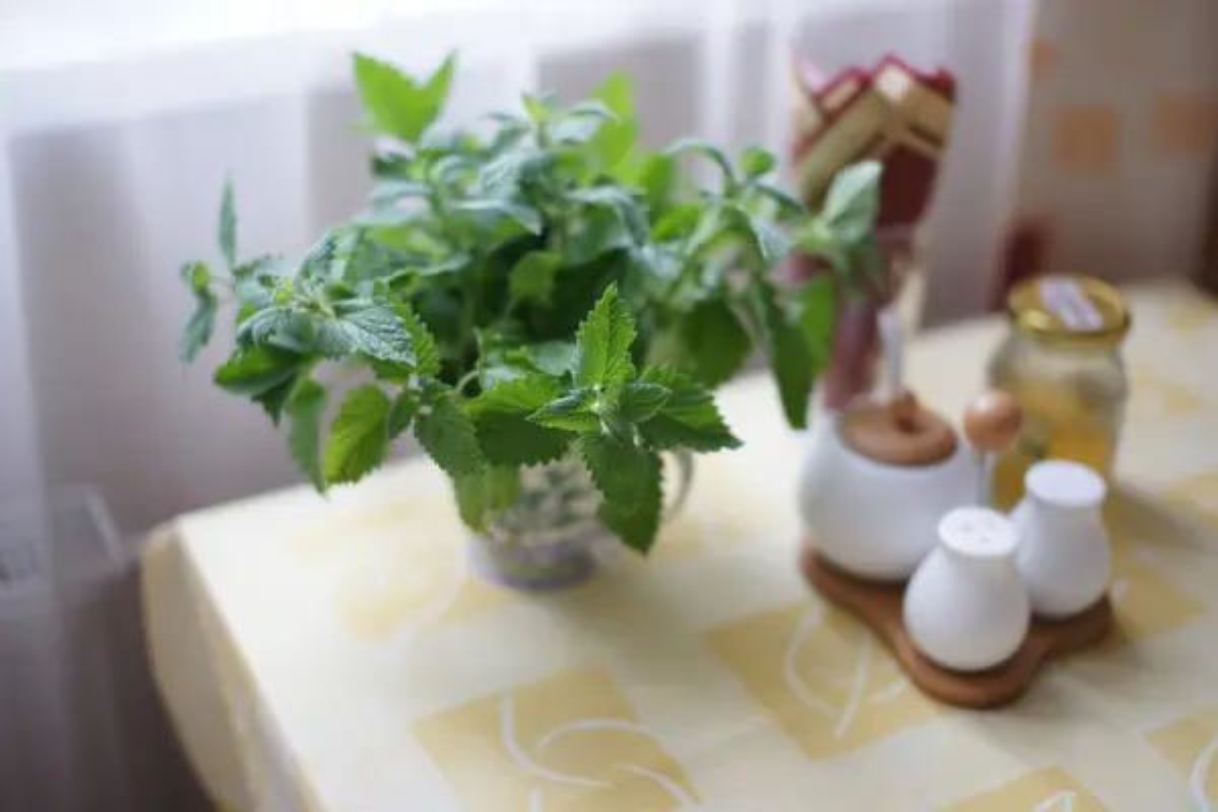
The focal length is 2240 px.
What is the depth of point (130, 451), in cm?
133.0
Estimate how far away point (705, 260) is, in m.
1.099
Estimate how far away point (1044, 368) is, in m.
1.207
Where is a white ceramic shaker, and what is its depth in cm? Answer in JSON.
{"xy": [969, 593], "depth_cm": 104.8}
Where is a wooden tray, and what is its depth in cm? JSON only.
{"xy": [942, 679], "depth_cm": 106.6}
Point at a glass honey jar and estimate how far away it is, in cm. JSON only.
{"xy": [1062, 376], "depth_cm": 120.2}
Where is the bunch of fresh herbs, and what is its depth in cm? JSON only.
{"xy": [534, 299], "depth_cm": 106.9}
